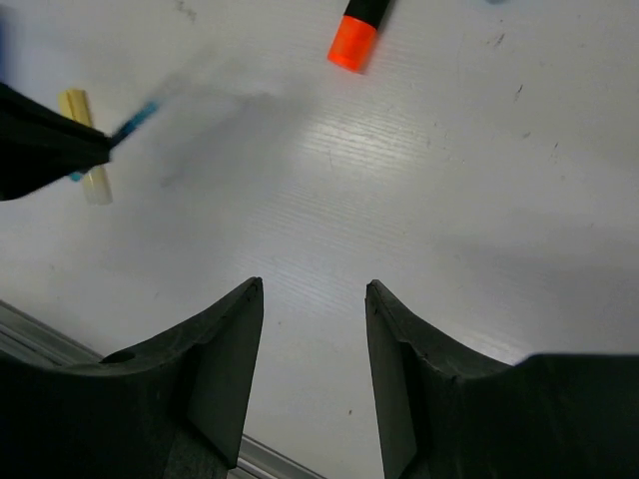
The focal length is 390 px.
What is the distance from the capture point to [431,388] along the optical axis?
0.053 meters

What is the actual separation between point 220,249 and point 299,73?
174mm

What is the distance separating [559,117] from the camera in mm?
254

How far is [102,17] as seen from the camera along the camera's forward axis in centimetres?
37.4

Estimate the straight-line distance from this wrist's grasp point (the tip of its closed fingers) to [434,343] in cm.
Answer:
7.0

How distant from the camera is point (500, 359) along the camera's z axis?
295 millimetres

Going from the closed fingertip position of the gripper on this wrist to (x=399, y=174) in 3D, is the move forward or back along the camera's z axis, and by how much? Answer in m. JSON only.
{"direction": "forward", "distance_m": 0.149}

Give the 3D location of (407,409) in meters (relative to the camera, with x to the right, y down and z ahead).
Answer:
(0.014, 0.030, 0.069)

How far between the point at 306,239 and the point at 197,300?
0.141 m

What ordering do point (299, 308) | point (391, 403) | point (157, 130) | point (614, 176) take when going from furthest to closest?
point (157, 130), point (299, 308), point (614, 176), point (391, 403)

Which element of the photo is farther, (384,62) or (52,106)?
(52,106)

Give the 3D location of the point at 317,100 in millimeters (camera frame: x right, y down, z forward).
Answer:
(-9, -109, 311)

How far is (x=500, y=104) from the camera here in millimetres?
265

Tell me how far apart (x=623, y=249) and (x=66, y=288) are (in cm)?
55.3

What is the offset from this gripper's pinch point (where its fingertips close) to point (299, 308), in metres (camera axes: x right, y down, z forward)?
(-0.020, 0.045, 0.202)

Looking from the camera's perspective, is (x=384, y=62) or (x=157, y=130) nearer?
(x=384, y=62)

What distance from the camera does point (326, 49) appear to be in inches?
11.86

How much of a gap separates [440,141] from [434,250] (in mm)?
82

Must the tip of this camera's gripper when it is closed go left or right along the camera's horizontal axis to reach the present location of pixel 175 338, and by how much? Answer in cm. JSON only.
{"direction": "left", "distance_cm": 2.9}

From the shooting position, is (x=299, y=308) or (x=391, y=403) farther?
(x=299, y=308)

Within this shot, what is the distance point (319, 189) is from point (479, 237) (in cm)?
13.0

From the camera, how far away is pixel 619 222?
25.2 cm

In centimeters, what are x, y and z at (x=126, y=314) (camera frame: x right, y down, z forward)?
(-22.6, 8.7, 43.5)

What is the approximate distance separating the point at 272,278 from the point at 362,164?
13.2cm

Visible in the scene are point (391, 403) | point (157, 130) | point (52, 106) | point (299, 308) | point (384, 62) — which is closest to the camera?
point (391, 403)

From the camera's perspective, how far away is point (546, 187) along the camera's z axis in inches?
10.38

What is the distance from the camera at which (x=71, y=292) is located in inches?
18.27
